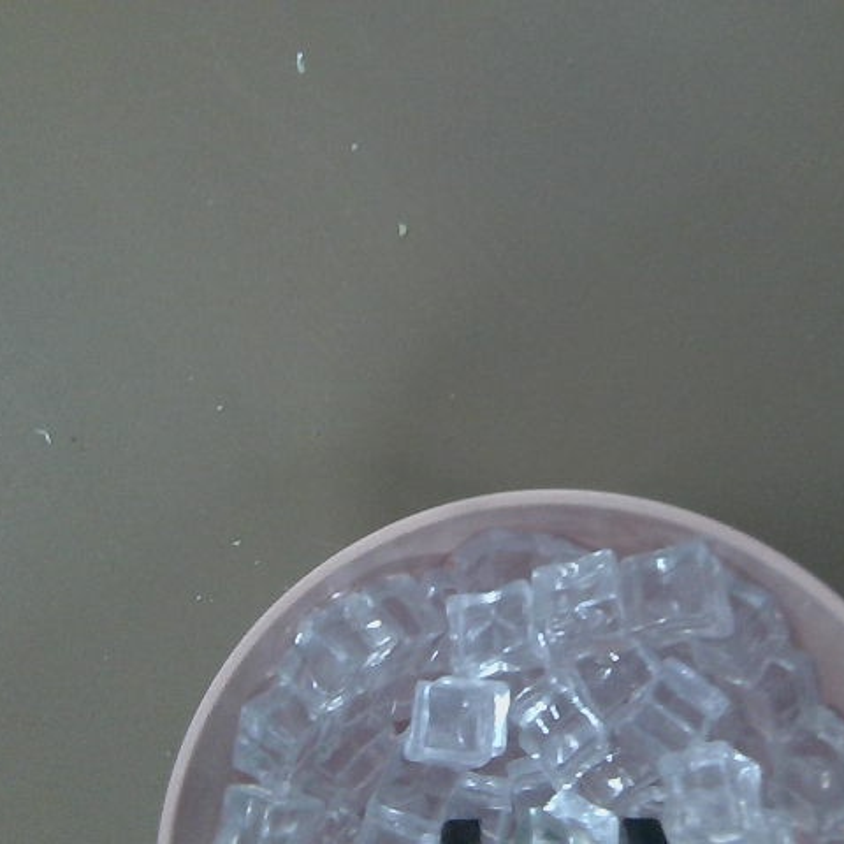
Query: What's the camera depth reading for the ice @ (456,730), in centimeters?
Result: 23cm.
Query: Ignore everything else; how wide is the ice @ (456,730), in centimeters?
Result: 3cm.
